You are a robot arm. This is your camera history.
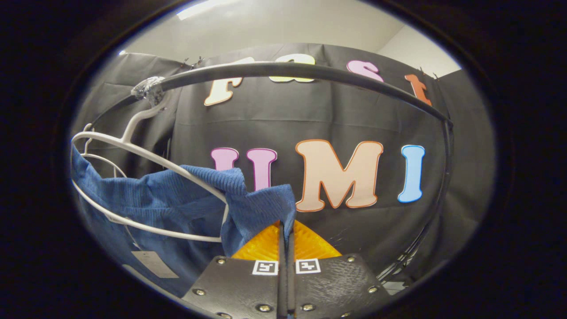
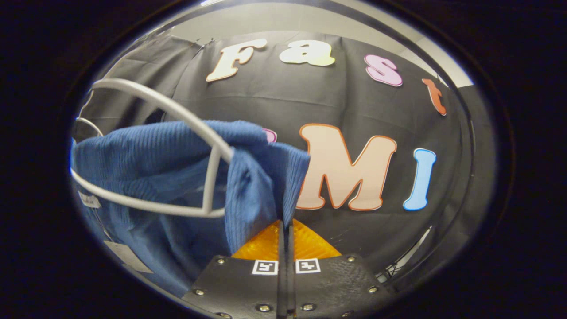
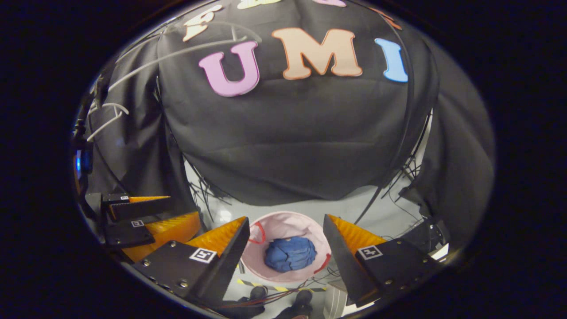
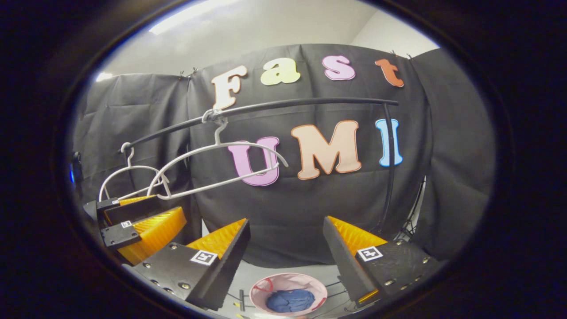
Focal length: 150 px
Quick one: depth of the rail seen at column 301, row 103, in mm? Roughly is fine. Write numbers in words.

two hundred ninety-eight millimetres

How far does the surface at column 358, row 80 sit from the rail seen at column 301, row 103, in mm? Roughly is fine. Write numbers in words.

six hundred thirty-one millimetres

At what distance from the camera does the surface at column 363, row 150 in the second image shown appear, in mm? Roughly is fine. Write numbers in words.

four hundred five millimetres

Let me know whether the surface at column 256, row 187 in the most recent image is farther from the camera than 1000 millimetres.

nope

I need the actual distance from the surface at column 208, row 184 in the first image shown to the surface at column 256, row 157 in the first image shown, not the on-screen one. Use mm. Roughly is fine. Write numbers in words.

four hundred four millimetres

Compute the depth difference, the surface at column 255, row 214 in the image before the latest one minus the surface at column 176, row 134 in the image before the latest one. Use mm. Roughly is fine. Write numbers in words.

four hundred nineteen millimetres

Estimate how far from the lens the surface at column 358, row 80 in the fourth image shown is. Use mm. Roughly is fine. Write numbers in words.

six hundred nine millimetres

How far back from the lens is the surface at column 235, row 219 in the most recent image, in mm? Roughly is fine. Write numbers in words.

seven hundred eighty-seven millimetres

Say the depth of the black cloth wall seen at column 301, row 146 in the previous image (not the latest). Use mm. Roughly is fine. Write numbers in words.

six hundred sixty-seven millimetres

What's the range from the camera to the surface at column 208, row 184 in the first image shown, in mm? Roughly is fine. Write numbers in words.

one hundred thirty-six millimetres

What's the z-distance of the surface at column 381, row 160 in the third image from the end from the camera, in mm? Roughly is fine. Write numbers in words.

three hundred ninety-eight millimetres

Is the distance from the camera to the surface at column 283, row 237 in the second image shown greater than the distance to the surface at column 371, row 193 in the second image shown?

nope

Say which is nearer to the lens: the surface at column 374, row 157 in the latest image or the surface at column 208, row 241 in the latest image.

the surface at column 208, row 241 in the latest image

